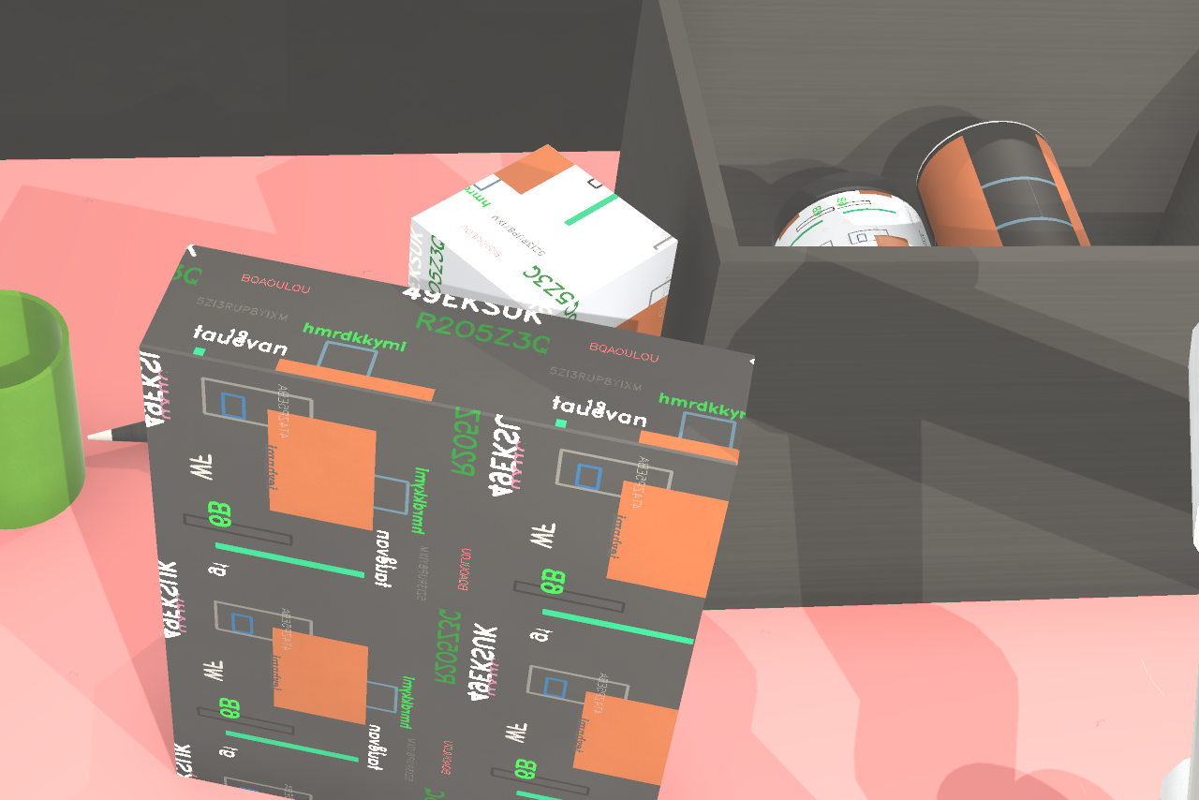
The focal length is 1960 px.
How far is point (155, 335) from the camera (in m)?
0.638
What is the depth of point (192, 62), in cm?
215.2
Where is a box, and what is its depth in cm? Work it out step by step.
Position in the image: (426, 536)
Edge pixels: (152, 504), (702, 612)
Apparent size = √((702 - 152)² + (612 - 504)²) = 561 px
Real size ≈ 19.7 cm
Distance from the camera = focal length × real size / apparent size = 1960 × 19.7 / 561 = 68.8 cm
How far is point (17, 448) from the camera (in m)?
0.861
